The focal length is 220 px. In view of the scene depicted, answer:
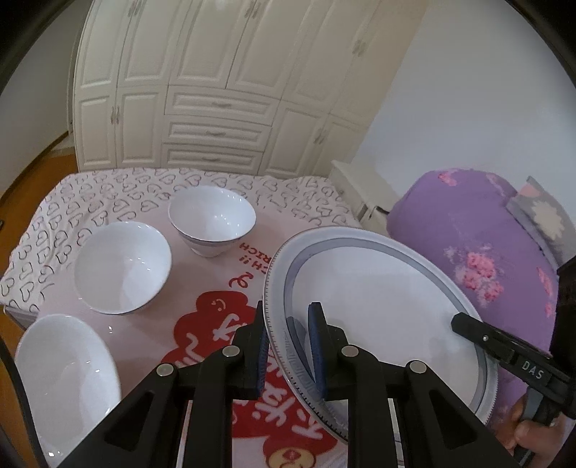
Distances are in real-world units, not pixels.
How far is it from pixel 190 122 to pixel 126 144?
20.33 inches

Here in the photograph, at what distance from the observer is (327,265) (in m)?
0.16

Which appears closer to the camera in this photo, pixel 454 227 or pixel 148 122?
pixel 454 227

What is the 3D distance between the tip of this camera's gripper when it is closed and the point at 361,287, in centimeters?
6.3

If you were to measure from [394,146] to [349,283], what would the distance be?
1604 millimetres

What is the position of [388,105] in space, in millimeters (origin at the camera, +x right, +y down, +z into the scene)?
(762, -1108, 1341)

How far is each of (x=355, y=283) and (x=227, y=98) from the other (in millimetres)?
1522

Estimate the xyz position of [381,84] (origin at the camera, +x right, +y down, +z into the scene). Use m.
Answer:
(0.705, -1.273, 1.279)

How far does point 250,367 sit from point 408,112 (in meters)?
1.73

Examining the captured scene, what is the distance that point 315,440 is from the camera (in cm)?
16.2

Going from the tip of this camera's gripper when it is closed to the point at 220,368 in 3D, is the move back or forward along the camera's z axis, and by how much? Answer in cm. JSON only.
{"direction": "back", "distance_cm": 6.3}

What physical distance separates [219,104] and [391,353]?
1.58 m

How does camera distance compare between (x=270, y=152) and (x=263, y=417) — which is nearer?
(x=263, y=417)

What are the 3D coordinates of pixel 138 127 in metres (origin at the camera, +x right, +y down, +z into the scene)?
(-1.031, -0.842, 1.128)

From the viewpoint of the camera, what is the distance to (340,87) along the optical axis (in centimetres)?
128.5

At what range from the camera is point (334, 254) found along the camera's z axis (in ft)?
0.53

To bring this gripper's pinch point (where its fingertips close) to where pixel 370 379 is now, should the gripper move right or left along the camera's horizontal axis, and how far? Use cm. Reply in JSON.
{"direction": "right", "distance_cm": 2.7}

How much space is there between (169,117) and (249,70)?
60.9cm

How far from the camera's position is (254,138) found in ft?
4.82

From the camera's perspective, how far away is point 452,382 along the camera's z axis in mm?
113

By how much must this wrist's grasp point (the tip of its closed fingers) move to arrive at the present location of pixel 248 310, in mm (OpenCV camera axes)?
(-45, 33, 117)

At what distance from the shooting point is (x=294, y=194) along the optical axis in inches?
49.78

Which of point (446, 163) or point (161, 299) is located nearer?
point (161, 299)

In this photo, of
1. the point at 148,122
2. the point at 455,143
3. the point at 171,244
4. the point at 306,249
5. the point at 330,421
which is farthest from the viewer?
the point at 148,122

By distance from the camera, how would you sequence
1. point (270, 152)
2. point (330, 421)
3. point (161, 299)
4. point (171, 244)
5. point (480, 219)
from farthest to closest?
point (270, 152) → point (480, 219) → point (171, 244) → point (161, 299) → point (330, 421)

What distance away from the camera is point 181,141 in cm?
132.3

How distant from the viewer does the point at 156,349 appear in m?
0.18
